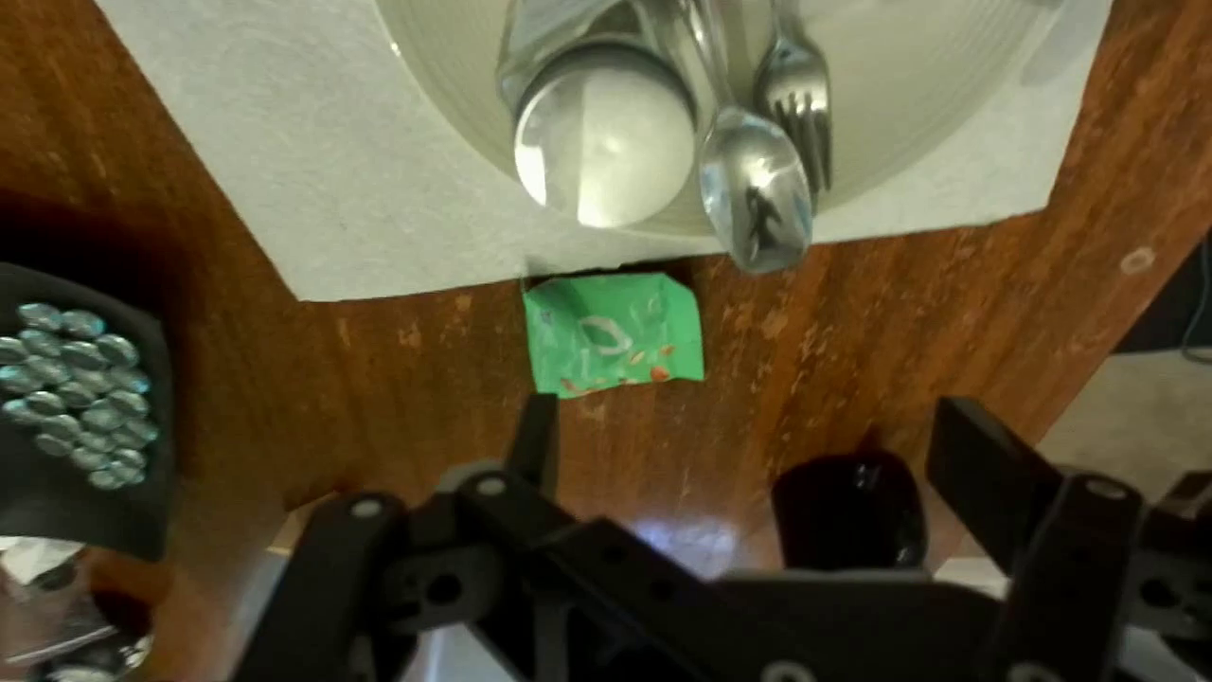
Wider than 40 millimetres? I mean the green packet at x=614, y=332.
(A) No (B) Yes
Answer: B
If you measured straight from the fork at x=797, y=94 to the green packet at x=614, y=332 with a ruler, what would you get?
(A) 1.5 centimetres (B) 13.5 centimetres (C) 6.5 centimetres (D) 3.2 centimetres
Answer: B
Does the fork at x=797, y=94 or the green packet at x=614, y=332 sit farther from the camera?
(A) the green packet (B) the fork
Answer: A
